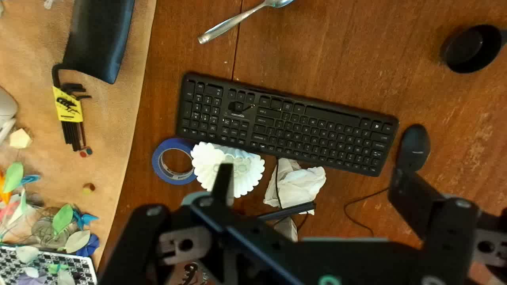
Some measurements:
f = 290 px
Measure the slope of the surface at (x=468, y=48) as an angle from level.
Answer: 1°.
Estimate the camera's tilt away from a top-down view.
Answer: 25°.
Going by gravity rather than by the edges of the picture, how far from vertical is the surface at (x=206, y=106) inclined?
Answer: 87°.
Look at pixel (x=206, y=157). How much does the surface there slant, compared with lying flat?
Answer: 20°.
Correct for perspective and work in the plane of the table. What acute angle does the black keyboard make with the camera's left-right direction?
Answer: 12°.
